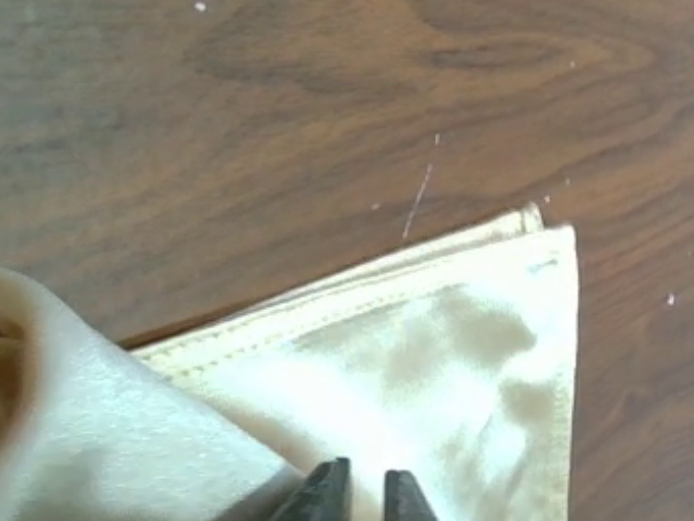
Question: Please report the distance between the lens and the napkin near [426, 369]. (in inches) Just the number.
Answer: 7.6

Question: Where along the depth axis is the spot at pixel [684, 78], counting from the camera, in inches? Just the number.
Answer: 10.9

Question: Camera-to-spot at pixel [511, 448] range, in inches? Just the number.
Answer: 8.9

